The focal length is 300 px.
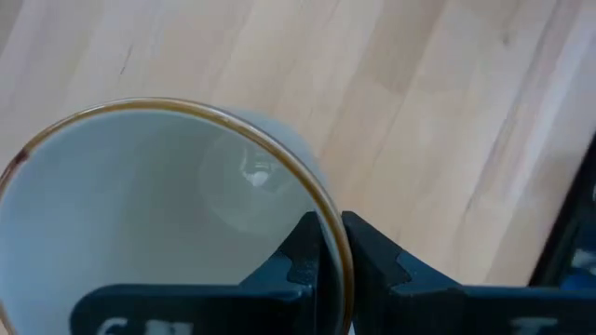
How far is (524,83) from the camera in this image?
0.269 meters

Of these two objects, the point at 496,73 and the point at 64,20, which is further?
the point at 496,73

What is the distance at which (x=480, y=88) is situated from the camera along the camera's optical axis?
263mm

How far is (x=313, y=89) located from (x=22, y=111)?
21.3 cm

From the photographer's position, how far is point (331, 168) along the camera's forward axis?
250 millimetres

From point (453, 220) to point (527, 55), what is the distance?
0.162 m

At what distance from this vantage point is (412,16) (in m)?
0.249

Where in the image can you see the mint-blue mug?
[168,214]

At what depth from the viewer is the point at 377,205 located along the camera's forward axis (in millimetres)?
259

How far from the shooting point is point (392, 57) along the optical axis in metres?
0.250

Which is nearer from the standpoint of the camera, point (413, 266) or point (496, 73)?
point (413, 266)

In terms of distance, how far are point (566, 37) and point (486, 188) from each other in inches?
6.10

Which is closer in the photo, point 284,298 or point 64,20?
point 284,298

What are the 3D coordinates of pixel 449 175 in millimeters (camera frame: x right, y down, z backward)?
(132, 4, -266)

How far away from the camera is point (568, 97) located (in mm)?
277

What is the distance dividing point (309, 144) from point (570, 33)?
0.855 feet

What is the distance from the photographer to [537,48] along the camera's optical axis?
0.268m

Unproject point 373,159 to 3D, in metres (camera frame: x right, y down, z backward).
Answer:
(0.062, -0.009, -0.255)
